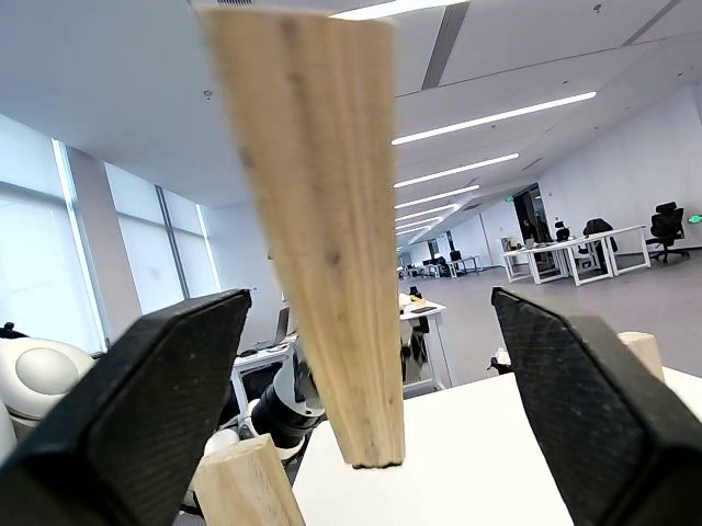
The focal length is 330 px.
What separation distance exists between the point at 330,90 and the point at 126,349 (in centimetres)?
6.4

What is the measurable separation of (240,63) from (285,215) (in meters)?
0.032

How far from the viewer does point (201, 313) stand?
0.076 meters

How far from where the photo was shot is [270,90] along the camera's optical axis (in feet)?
0.220

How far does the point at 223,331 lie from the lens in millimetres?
85

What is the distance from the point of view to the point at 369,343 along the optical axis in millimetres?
107

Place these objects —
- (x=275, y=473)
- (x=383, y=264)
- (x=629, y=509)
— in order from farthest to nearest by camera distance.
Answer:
1. (x=275, y=473)
2. (x=383, y=264)
3. (x=629, y=509)

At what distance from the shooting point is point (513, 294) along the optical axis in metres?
0.087

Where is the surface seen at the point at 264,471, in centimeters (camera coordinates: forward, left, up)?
(20.7, 6.1, -12.0)

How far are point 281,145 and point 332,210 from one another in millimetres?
19

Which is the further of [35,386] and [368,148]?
[35,386]

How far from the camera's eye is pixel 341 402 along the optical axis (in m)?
0.121

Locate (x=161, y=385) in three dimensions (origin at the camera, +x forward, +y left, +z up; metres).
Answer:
(0.062, 0.038, -0.020)

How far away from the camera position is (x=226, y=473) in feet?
0.660

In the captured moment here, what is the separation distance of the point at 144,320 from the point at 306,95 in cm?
5.8

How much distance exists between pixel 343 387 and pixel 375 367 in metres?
0.014

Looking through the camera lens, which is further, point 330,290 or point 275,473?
point 275,473

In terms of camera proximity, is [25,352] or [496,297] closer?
[496,297]

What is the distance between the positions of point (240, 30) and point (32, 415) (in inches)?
11.72

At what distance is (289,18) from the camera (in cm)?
6.1

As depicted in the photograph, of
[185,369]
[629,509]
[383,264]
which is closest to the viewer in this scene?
[629,509]

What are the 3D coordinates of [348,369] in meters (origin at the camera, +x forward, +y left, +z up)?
(0.112, 0.005, -0.031)

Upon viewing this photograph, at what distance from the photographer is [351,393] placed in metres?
0.118
